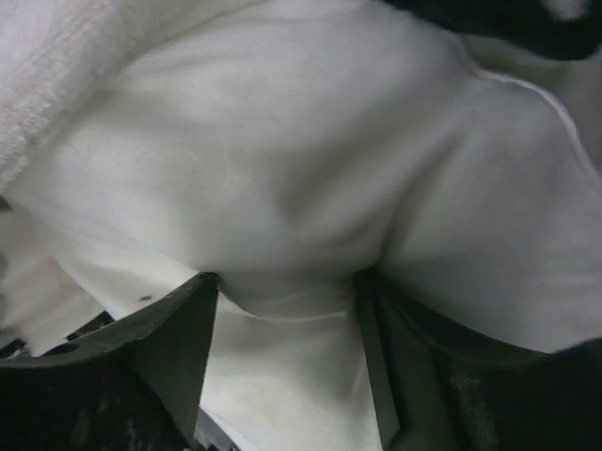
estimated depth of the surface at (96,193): 5.9 inches.
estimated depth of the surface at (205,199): 5.4 inches.
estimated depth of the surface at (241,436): 6.4 inches.
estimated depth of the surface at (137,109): 5.5 inches.
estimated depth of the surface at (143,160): 5.6 inches.
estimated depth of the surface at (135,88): 5.4 inches.
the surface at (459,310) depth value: 5.2 inches.
